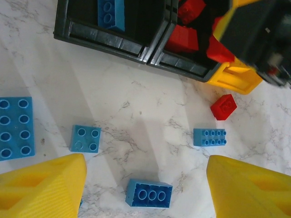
The single loose red brick at (x=223, y=107) less wide than 4 centimetres?
No.
What's the distance to the single loose red brick at (x=223, y=107) from the camera position? A rough figure will do. Spell it out.
Thirty-four centimetres.
